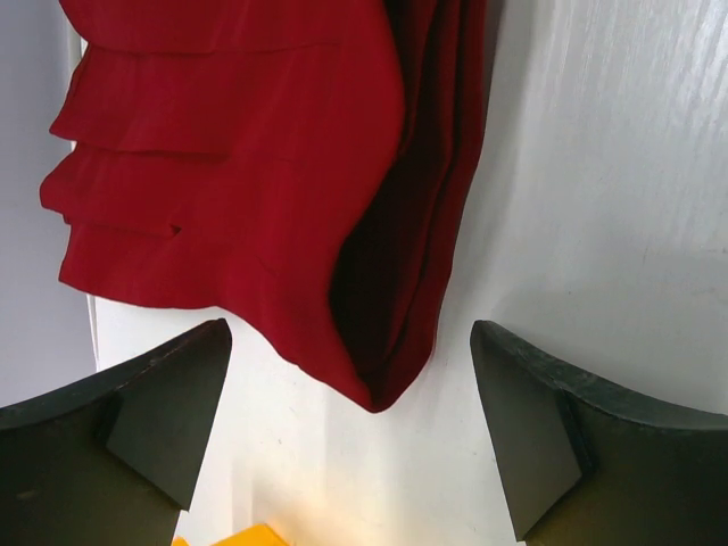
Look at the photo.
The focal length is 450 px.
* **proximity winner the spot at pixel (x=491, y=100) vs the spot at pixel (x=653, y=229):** the spot at pixel (x=653, y=229)
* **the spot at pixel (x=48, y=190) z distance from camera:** 371 mm
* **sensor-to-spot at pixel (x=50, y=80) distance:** 508 mm
